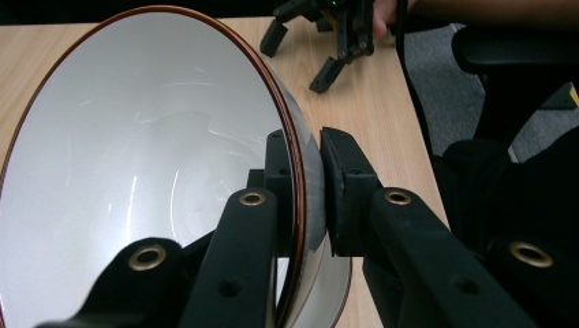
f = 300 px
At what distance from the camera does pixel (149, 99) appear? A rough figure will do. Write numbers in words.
fifteen centimetres
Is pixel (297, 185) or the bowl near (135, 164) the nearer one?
pixel (297, 185)
